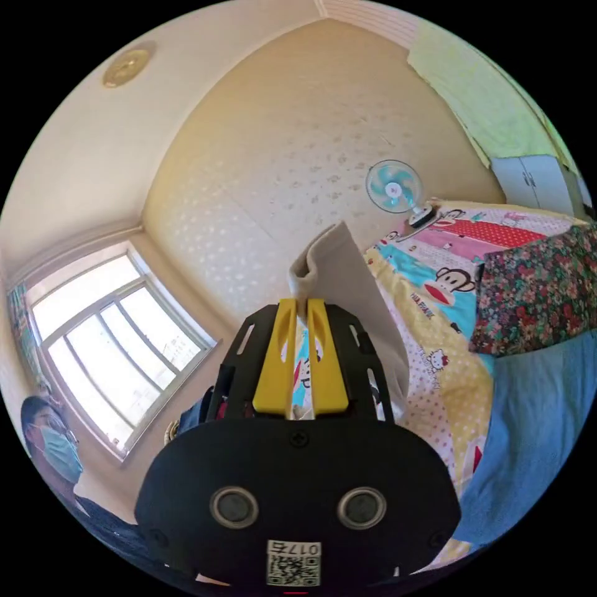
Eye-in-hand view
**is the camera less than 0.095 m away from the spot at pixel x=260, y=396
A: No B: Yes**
B

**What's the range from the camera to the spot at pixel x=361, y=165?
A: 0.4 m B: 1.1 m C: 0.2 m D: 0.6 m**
B

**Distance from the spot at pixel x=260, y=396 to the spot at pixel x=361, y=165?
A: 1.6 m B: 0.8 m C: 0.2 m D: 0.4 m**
A

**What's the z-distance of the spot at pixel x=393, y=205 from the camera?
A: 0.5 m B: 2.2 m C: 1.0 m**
C

